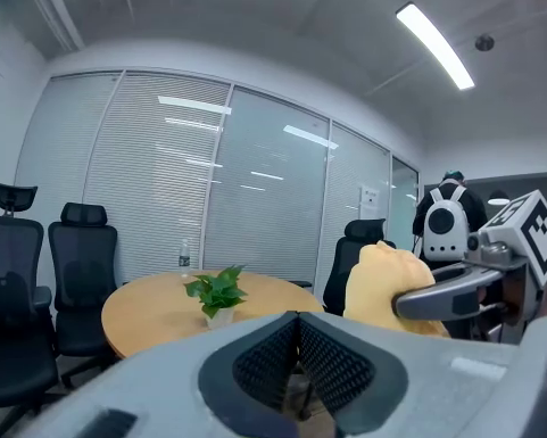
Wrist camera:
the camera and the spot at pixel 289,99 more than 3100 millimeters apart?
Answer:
No
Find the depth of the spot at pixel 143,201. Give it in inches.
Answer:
49 inches
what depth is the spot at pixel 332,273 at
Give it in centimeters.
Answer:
126 centimeters
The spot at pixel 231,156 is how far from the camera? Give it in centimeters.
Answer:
146 centimeters
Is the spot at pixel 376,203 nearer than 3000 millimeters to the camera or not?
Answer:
Yes
